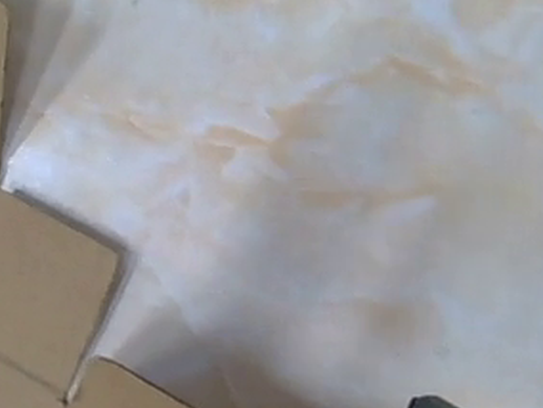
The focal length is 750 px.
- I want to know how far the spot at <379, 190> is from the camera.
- It's 25.2 centimeters away.
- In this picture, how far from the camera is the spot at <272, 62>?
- It's about 25.7 centimeters away.
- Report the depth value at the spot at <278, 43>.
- Close to 25.7 centimeters.
